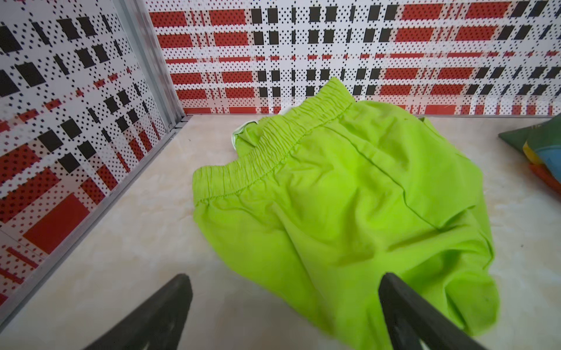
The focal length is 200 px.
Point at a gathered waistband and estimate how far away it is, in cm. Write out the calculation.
Pixel: (217, 180)
Opposite edges: (193, 198), (347, 90)
Span in the image = sqrt((347 - 193)^2 + (198 - 90)^2) = 188 px
Physical span: about 23.4 cm
Depth = focal length * physical span / span in the image = 200 * 23.4 / 188 = 24.9 cm
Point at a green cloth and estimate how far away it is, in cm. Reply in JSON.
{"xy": [349, 198], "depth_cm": 18.3}
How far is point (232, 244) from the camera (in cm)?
19.6
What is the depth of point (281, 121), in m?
0.25
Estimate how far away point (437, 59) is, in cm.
41.1
